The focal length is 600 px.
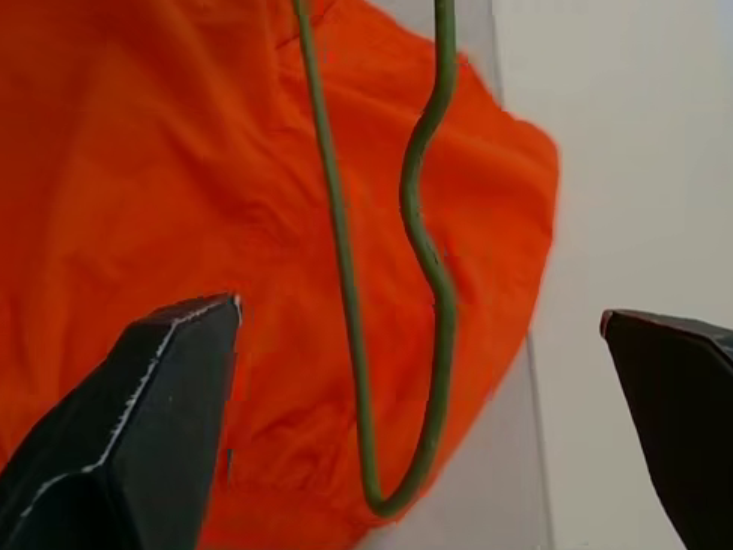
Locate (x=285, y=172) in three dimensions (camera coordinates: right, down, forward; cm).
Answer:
(-3.8, -4.8, 28.0)

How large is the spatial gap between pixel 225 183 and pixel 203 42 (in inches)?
2.77

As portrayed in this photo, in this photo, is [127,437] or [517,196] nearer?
[127,437]

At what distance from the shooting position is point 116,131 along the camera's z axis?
10.03 inches

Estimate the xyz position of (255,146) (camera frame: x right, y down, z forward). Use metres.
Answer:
(-0.051, -0.059, 0.277)

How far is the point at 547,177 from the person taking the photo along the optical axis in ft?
1.103

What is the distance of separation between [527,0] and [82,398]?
0.448 meters

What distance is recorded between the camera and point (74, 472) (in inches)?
2.21

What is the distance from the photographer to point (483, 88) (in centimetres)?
35.9

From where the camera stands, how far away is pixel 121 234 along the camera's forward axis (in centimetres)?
23.7

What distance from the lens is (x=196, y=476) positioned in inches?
3.07

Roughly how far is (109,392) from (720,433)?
0.231 feet

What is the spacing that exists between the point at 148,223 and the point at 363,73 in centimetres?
14.6

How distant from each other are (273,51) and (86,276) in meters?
0.143

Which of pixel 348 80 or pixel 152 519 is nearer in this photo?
pixel 152 519

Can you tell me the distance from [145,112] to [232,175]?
4.7 centimetres

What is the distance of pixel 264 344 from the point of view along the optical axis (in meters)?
0.241

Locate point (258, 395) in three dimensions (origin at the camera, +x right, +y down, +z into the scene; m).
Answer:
(-0.042, 0.047, 0.232)

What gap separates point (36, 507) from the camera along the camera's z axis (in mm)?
54

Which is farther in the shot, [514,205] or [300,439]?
[514,205]

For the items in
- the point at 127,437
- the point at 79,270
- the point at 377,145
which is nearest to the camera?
the point at 127,437

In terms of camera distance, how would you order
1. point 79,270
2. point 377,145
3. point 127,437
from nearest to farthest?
point 127,437, point 79,270, point 377,145

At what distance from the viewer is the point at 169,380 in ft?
0.230
